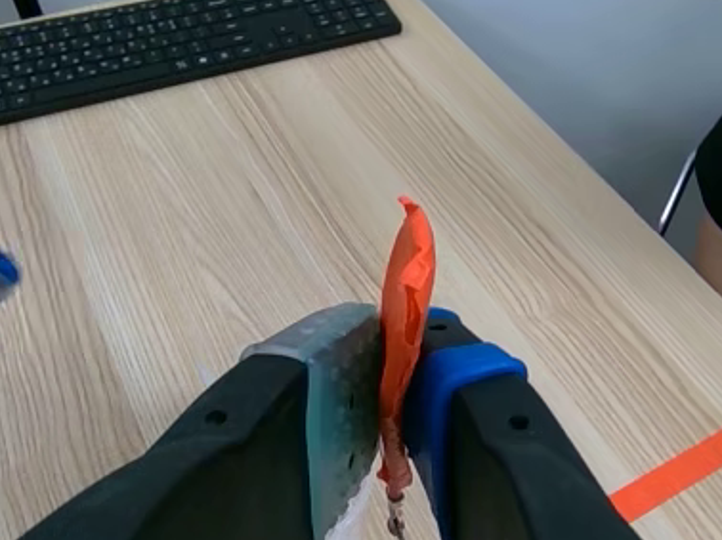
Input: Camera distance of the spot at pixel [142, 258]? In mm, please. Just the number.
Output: 567
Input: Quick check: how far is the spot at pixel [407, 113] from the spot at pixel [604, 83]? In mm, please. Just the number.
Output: 336
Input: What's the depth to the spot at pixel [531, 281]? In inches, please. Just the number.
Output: 21.3
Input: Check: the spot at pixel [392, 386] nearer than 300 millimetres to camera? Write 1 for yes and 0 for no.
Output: 1
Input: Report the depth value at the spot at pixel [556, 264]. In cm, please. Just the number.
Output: 55.1
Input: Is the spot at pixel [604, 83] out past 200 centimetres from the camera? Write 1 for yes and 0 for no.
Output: 0
